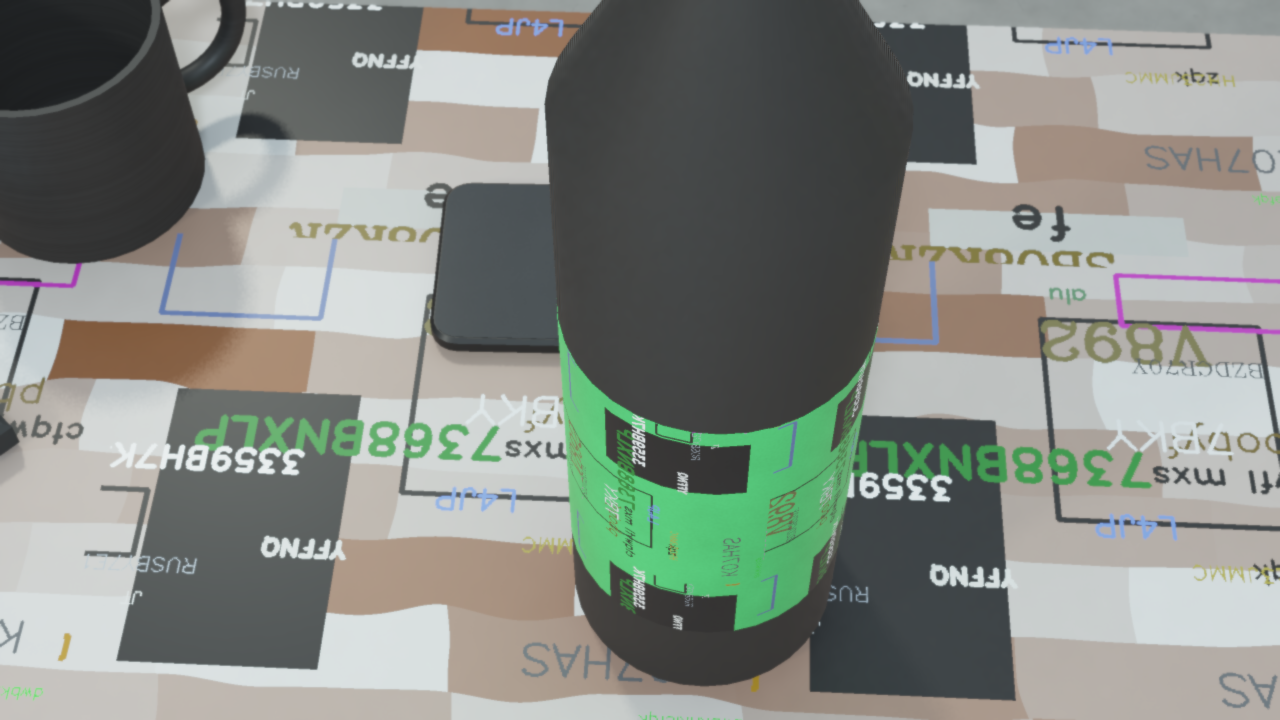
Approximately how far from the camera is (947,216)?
71.9cm

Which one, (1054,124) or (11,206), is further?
(1054,124)

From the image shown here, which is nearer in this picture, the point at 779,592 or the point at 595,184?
the point at 595,184

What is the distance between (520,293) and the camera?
2.256 ft

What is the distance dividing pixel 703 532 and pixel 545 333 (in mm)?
174

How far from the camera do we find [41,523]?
2.106 ft

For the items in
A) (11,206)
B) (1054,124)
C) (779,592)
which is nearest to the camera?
(779,592)

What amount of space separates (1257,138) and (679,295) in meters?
0.398

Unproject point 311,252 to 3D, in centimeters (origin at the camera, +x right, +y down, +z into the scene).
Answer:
(-12.6, -4.1, 70.9)

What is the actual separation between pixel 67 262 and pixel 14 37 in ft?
0.299

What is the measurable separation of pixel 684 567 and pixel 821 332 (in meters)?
0.115

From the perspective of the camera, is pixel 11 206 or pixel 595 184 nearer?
pixel 595 184

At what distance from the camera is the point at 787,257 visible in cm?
42.0

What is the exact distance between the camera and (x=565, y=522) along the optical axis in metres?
0.642

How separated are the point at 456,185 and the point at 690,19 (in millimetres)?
345

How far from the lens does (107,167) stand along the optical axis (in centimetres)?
67.0

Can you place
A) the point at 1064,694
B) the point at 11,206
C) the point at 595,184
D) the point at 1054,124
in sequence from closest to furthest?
the point at 595,184, the point at 1064,694, the point at 11,206, the point at 1054,124

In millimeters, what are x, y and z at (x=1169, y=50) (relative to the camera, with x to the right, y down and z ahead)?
(221, -129, 769)

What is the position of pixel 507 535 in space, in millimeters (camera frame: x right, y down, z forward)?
(-46, 61, 639)

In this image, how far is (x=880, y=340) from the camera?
0.685m

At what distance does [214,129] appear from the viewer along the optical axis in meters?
0.745

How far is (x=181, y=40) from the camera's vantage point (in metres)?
0.773

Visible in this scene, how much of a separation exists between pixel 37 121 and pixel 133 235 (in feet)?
0.242
